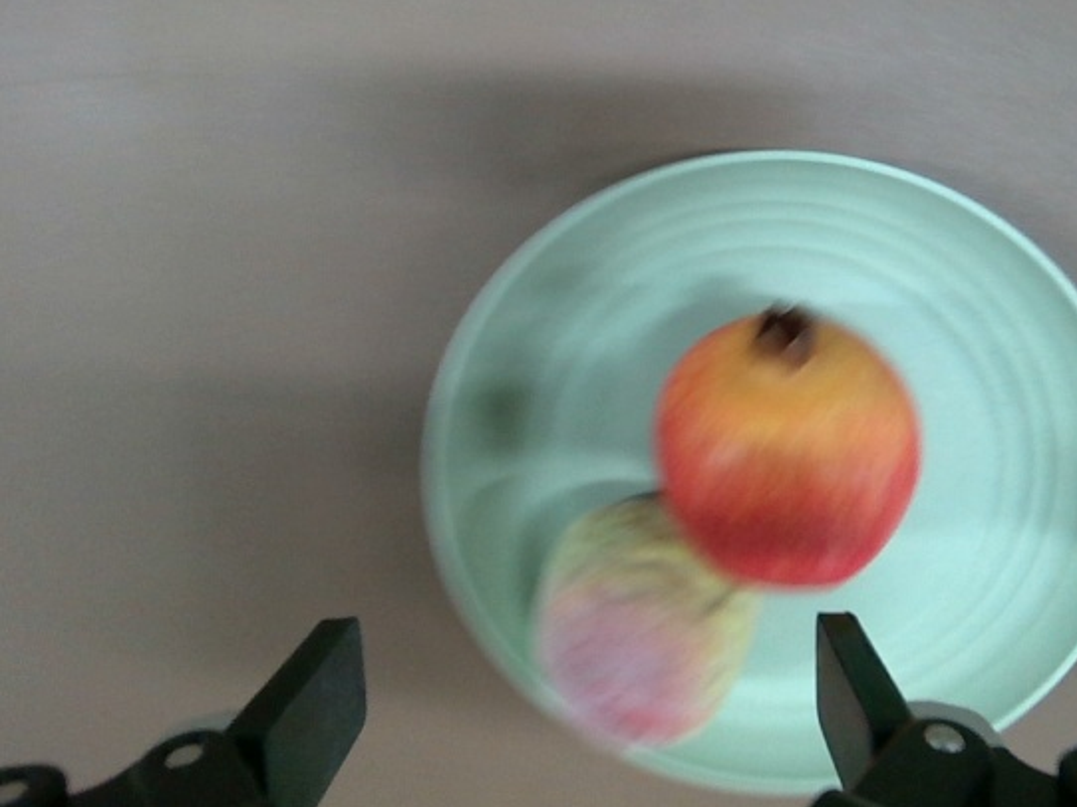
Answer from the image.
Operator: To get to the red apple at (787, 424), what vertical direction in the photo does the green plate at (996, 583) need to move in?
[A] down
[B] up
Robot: [B]
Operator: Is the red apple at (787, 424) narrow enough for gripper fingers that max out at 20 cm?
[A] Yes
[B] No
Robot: [A]
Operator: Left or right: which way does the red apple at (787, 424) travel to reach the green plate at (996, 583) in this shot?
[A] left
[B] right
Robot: [B]
